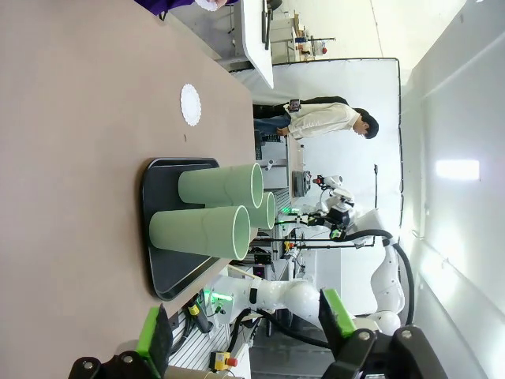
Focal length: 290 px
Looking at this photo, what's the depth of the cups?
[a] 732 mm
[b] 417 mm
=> [b]
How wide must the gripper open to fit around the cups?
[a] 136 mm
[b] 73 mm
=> [b]
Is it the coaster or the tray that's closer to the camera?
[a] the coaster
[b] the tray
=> [b]
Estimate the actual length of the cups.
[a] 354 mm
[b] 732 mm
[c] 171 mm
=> [c]
